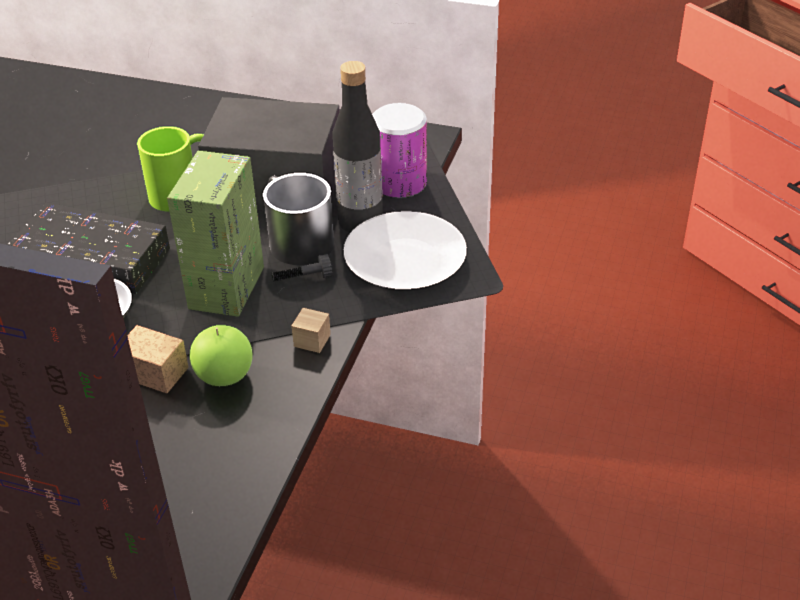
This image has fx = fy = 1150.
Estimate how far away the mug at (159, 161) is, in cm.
155.0
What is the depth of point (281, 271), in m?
1.425
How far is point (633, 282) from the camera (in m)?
2.757
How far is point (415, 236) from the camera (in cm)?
149.6
